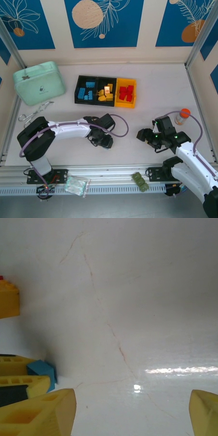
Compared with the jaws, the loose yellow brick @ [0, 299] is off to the left.
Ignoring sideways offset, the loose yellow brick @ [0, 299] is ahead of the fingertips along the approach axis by 15.7 cm.
